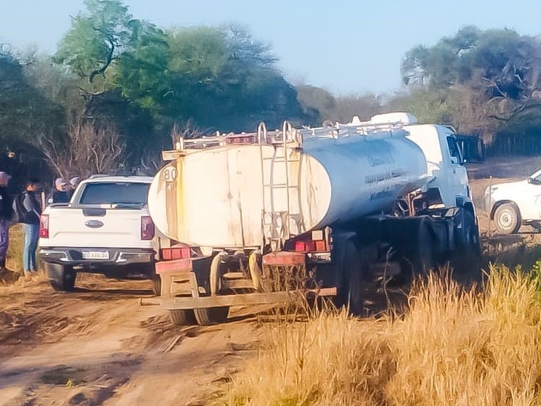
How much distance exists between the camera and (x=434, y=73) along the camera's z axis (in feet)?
153

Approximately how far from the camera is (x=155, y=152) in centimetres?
3302

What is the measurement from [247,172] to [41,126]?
2245 centimetres

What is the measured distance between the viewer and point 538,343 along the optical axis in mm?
7406

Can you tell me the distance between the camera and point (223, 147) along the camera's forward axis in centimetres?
1088

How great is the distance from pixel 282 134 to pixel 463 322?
141 inches

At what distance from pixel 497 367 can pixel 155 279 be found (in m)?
6.95

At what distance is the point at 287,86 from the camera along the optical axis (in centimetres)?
4328

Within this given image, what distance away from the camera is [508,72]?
4368 centimetres

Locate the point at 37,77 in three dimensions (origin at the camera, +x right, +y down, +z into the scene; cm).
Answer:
(-848, -457, 3495)

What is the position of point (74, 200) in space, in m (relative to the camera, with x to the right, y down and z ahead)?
(-2.96, -0.04, 14.49)

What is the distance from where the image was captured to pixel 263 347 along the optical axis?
8695 millimetres

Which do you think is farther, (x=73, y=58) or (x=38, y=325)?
(x=73, y=58)

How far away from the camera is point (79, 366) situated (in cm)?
918

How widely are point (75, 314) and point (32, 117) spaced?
2120cm

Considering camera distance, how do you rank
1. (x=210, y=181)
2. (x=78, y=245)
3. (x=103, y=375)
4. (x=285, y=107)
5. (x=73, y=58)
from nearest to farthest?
(x=103, y=375)
(x=210, y=181)
(x=78, y=245)
(x=73, y=58)
(x=285, y=107)

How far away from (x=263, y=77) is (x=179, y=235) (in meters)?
31.8

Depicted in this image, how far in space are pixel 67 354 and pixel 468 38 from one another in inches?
1610

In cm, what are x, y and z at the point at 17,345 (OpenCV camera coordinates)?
(-269, 152, 1023)

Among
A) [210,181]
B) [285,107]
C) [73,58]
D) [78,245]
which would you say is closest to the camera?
[210,181]

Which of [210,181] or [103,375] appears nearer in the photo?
[103,375]

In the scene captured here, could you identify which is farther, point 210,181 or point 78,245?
point 78,245

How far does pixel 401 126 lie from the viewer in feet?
52.1
